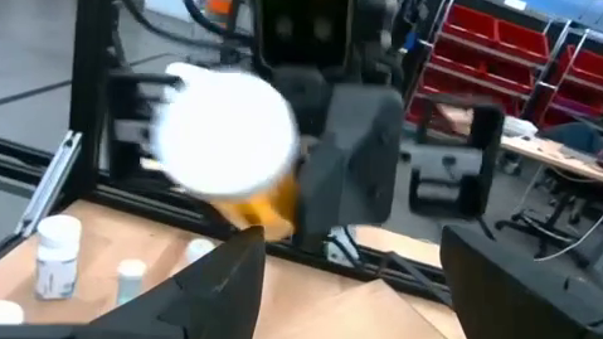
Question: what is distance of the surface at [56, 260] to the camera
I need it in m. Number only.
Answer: 0.429

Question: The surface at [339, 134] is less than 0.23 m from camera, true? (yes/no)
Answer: Yes

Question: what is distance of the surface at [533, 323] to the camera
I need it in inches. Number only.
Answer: 2.6

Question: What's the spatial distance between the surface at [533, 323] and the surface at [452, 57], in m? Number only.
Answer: 4.535

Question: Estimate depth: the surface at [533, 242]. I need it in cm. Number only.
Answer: 301.7

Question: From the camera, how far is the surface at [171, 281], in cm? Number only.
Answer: 7.3

